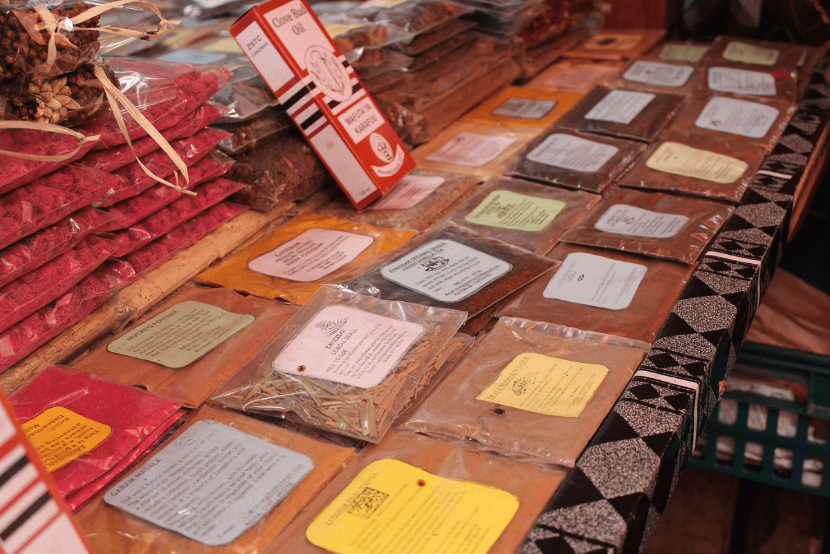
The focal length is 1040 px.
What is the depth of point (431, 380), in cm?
51.8
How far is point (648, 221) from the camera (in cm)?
64.5
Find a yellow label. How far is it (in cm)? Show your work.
Pixel: (545, 386)
Edges: (476, 397), (602, 380)
Size in the image = √((602 - 476)² + (397 - 380)²) = 127 px
Real size ≈ 6.1 cm
Distance from the camera = focal length · real size / size in the image = 1040 · 6.1 / 127 = 50.0 cm
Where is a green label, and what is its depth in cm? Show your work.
Pixel: (180, 334)
Edges: (107, 349), (252, 316)
Size in the image = √((252 - 107)² + (349 - 316)²) = 149 px
Real size ≈ 8.0 cm
Distance from the camera = focal length · real size / size in the image = 1040 · 8.0 / 149 = 55.8 cm
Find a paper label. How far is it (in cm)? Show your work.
Pixel: (210, 483)
Edges: (105, 500), (312, 463)
Size in the image = √((312 - 105)² + (500 - 463)²) = 210 px
Real size ≈ 9.3 cm
Distance from the camera = focal length · real size / size in the image = 1040 · 9.3 / 210 = 46.1 cm
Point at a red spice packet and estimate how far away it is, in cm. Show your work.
Pixel: (94, 407)
Edges: (17, 415), (163, 422)
Size in the image = √((163 - 17)² + (422 - 415)²) = 146 px
Real size ≈ 7.0 cm
Distance from the camera = focal length · real size / size in the image = 1040 · 7.0 / 146 = 49.9 cm
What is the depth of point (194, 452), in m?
0.479
